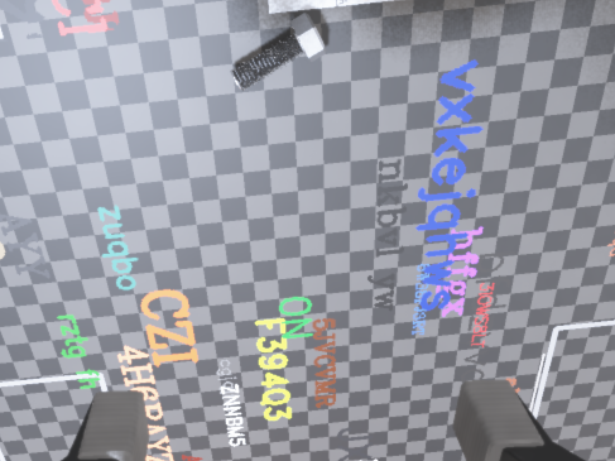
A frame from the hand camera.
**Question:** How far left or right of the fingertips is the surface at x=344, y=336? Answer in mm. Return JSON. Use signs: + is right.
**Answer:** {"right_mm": 56}

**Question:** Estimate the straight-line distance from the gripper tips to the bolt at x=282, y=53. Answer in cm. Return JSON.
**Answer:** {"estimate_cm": 19.5}

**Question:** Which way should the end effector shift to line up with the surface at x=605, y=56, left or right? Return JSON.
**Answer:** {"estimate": "right"}

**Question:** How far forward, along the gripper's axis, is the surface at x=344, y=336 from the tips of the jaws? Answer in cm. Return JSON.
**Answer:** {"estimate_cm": 21.3}

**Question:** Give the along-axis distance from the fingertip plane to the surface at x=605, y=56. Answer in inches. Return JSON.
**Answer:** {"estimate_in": 8.4}

